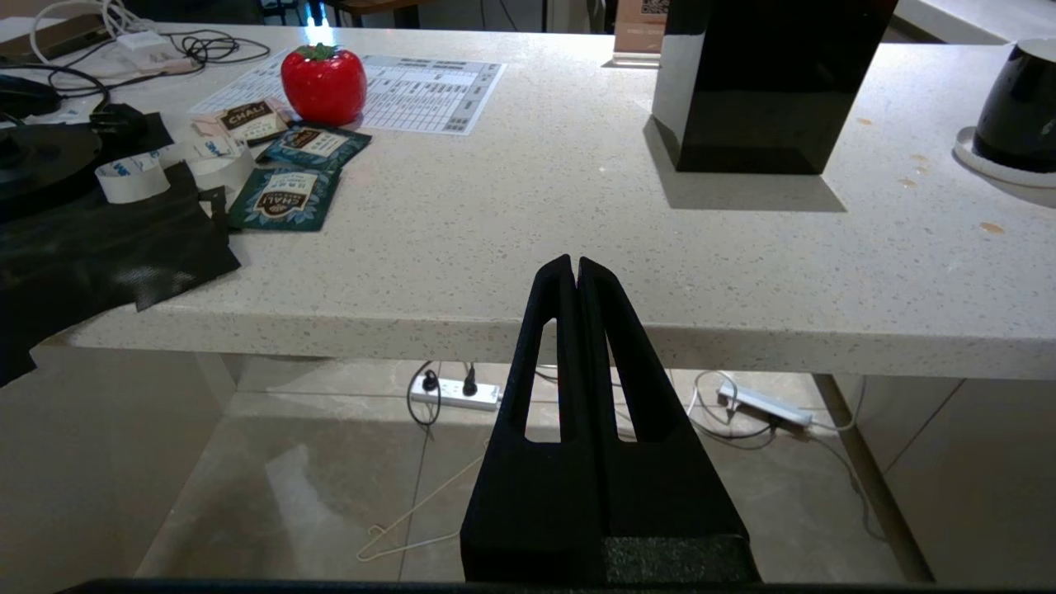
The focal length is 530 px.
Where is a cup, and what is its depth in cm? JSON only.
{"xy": [1018, 107], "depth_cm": 44.9}
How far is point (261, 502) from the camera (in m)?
1.22
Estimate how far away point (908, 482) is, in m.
1.10
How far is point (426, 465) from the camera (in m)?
1.28
